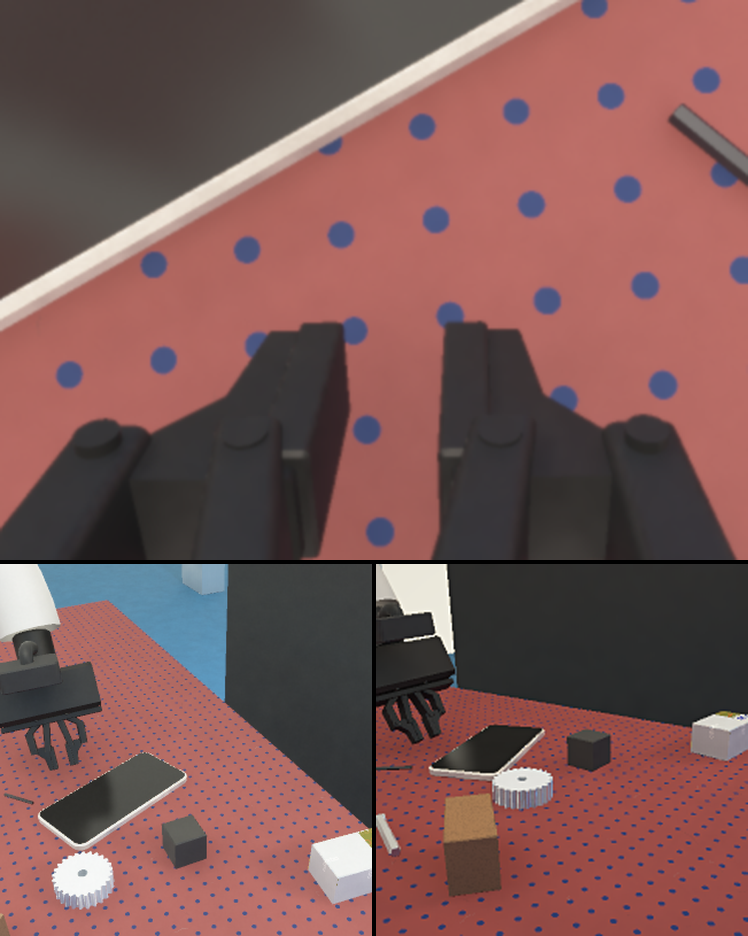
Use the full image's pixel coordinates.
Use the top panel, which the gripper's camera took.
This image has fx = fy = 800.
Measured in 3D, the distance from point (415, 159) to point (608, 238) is 32mm.
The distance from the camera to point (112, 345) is 133mm.
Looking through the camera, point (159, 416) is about 131mm away.
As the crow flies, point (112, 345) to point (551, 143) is 75mm.
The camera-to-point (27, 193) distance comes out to 128mm.
